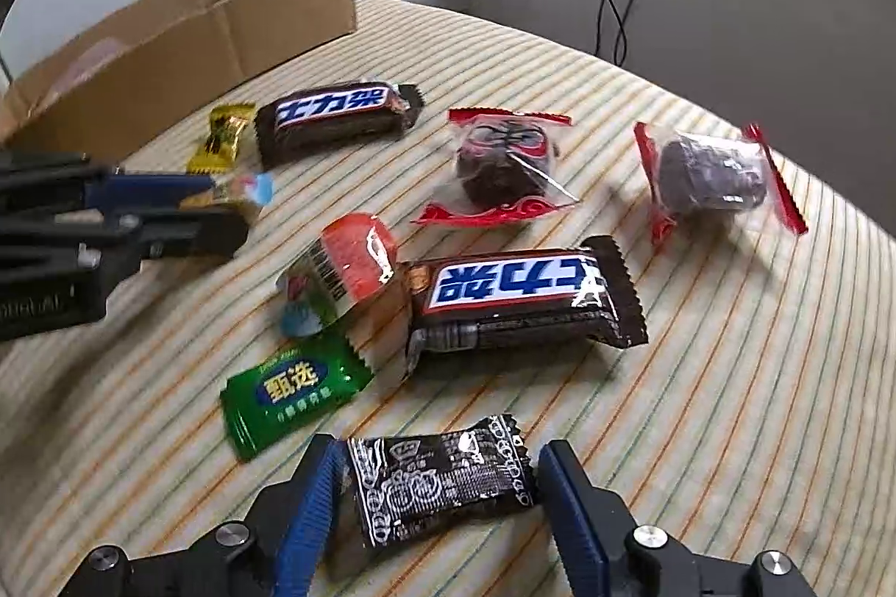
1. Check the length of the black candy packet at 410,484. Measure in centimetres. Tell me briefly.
I'd guess 4.7 cm.
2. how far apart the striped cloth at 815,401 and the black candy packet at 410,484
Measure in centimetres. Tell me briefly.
I get 14.9 cm.
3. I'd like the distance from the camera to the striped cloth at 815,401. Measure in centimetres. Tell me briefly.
Looks like 12.3 cm.
